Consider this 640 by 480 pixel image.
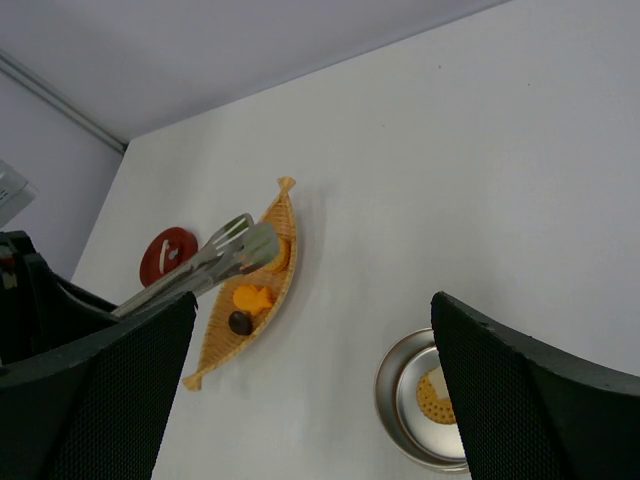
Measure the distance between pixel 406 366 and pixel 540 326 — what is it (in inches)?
4.96

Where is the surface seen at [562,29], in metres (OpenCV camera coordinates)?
(0.297, -0.262, 0.474)

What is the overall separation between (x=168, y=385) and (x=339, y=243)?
0.388 metres

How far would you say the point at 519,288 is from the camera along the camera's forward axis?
0.372 meters

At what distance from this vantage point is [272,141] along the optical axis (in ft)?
2.192

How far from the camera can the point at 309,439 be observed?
16.18 inches

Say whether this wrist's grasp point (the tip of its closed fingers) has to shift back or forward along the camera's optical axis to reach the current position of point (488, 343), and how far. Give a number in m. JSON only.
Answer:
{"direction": "back", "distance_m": 0.049}

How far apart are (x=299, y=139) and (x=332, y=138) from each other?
0.212ft

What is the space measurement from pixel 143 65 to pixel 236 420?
682mm

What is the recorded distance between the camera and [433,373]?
14.06 inches

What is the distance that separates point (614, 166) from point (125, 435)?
1.486 ft

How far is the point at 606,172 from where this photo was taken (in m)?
0.377

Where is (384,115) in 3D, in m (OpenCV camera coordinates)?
(0.093, -0.183, 0.561)

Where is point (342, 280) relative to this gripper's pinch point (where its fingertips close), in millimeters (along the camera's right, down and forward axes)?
(31, 25, 327)

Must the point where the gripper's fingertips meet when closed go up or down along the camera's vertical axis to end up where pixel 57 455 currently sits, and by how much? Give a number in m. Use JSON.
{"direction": "down", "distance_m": 0.019}

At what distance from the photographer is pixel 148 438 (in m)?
0.110

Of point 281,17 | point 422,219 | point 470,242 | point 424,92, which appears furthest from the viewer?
point 281,17

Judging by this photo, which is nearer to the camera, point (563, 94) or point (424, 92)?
point (563, 94)

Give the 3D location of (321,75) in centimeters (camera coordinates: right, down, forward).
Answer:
(0.3, -29.2, 67.9)

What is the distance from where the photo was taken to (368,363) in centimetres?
41.4

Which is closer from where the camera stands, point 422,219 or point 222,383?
point 422,219

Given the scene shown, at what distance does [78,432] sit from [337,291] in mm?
402

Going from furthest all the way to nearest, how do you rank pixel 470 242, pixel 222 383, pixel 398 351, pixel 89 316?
pixel 222 383, pixel 470 242, pixel 398 351, pixel 89 316

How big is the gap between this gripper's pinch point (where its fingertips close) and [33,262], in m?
0.214

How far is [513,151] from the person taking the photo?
437 mm

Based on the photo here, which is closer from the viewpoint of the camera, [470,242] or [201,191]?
[470,242]

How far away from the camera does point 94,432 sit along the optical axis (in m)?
0.083
